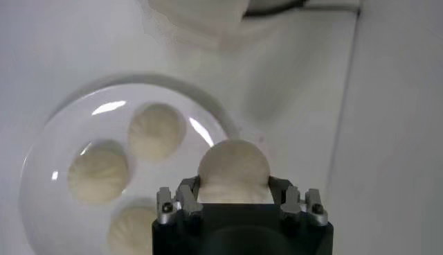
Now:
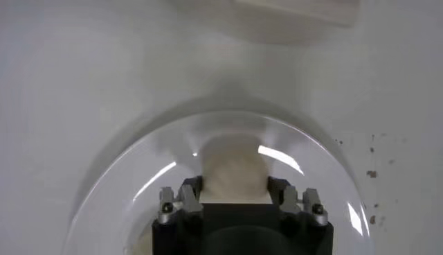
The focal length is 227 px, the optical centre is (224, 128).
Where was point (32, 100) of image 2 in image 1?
[28, 49]
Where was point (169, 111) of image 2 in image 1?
[123, 78]
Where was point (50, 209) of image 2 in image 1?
[25, 124]
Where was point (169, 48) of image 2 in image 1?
[132, 35]
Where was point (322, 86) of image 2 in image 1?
[236, 84]
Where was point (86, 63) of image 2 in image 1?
[71, 32]
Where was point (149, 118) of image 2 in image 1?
[107, 79]
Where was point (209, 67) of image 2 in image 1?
[157, 54]
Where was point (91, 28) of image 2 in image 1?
[80, 9]
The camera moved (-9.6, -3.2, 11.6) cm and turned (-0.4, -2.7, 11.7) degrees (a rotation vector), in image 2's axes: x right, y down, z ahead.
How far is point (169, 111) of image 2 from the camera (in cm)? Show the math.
In image 1: (123, 78)
Lens distortion: small
Corrected for the turn = (123, 78) rotated by (0.4, 2.7, -11.7) degrees = (127, 97)
Parallax in x = 127 - 169 = -42 px
Pixels from centre = 127 - 224 = -97 px
Depth = (focal length * move right - pixels from centre * move ahead) / parallax = (227 * (-9.6) - (-97) * 11.6) / (-42) = (-2179.2 - (-1125.2)) / (-42) = -1054 / (-42) = 25.1 cm
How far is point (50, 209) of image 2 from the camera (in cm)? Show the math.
In image 1: (25, 124)
Lens distortion: small
Corrected for the turn = (25, 124) rotated by (0.4, 2.7, -11.7) degrees = (46, 160)
Parallax in y = 160 - 209 = -49 px
Pixels from centre = 160 - 128 = 32 px
Depth = (focal length * move down - pixels from centre * move ahead) / parallax = (227 * (-3.2) - 32 * 11.6) / (-49) = (-726.4 - 371.2) / (-49) = -1097.6 / (-49) = 22.4 cm
